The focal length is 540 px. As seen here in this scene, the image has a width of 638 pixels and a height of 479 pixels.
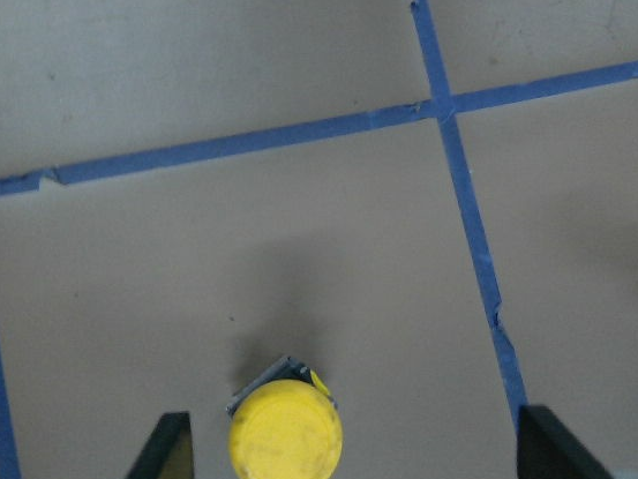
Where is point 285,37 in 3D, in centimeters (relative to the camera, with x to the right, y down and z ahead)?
(-1.7, -10.4, 27.5)

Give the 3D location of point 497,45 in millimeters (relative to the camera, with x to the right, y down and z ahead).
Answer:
(96, -104, 287)

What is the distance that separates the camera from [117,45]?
0.265 m

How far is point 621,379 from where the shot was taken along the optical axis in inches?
10.72

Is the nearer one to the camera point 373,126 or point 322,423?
point 322,423

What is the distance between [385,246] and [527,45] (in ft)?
0.445

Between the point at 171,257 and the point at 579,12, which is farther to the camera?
the point at 579,12

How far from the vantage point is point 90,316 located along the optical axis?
0.249 metres

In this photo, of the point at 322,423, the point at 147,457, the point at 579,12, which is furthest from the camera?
the point at 579,12

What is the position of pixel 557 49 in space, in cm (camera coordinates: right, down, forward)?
(13.0, -10.3, 29.1)

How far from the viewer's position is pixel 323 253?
264 millimetres

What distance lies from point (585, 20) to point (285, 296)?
223 millimetres

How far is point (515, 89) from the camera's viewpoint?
0.935 feet

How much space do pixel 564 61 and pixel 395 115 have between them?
0.100 meters

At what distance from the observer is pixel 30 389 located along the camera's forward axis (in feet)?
0.796

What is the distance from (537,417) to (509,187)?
0.536 feet

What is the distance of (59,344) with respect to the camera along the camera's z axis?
246 mm

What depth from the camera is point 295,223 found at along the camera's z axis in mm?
264

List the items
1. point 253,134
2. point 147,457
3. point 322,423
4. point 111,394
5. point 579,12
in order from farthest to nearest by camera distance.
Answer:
1. point 579,12
2. point 253,134
3. point 111,394
4. point 322,423
5. point 147,457

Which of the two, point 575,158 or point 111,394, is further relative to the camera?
point 575,158

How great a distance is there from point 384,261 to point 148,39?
0.163 metres

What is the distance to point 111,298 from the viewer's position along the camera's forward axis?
0.823 ft

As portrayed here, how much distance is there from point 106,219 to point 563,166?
0.233 metres
